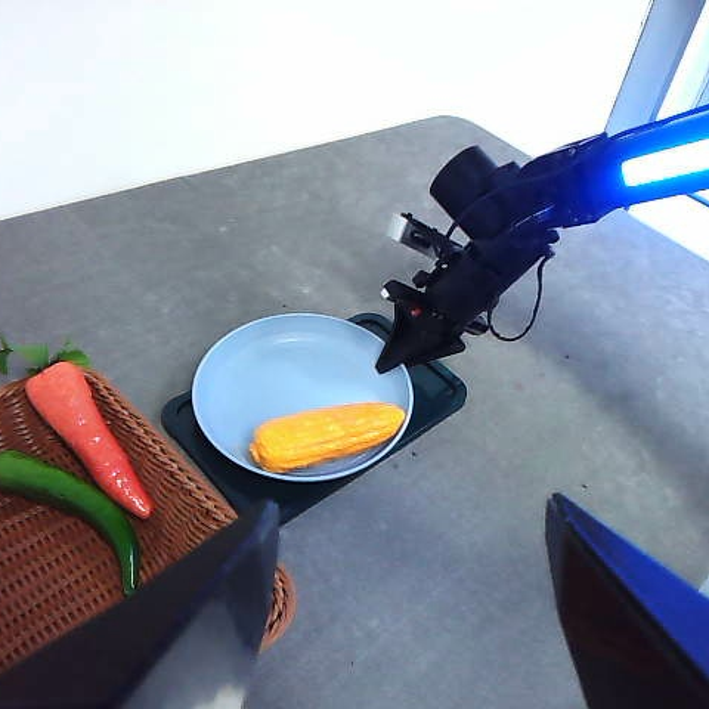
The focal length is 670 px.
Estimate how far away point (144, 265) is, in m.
0.759
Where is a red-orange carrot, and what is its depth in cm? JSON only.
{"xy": [86, 435], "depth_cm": 50.6}
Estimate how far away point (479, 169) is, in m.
0.551
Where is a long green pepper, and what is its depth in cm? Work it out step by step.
Position in the image: (71, 504)
Edge pixels: (3, 452), (140, 565)
Span in pixels = √((140 - 3)² + (565 - 452)²) = 178 px
True span ≈ 13.6 cm
Depth = focal length × true span / span in pixels = 670 × 13.6 / 178 = 51.2 cm
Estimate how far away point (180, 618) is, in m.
0.083
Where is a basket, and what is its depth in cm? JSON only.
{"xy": [19, 578], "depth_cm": 46.6}
